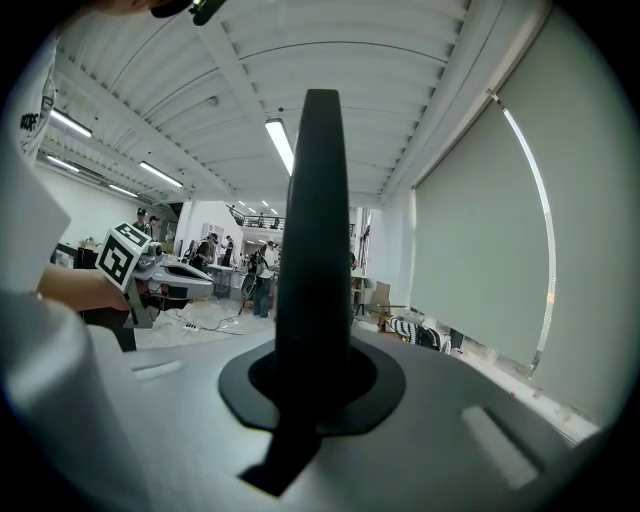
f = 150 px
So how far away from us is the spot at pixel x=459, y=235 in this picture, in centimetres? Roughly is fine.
It's roughly 111 centimetres from the lens.
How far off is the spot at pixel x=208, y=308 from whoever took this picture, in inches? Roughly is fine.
The depth is 99 inches.
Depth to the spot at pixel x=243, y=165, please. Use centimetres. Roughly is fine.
Somewhere near 255 centimetres.
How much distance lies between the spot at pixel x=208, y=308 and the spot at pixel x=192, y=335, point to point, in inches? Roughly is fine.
45 inches or so.
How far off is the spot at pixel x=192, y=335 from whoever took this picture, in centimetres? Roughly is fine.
I'd estimate 149 centimetres.
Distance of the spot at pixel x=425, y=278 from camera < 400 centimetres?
Yes.
